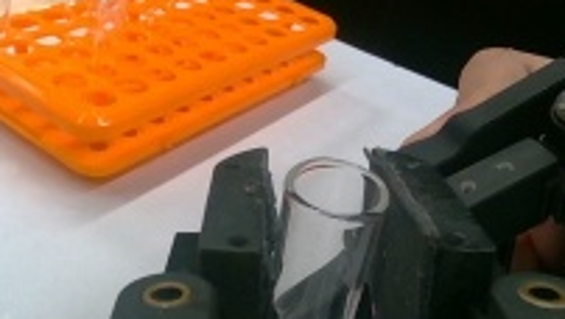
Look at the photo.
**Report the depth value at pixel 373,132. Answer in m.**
0.432 meters

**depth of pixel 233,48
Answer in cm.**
39.4 centimeters

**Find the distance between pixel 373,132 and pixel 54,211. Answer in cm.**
22.6 centimeters

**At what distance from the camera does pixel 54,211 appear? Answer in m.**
0.300 meters

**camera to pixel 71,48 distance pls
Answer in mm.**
345 millimeters

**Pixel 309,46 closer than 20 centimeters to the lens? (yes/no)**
No

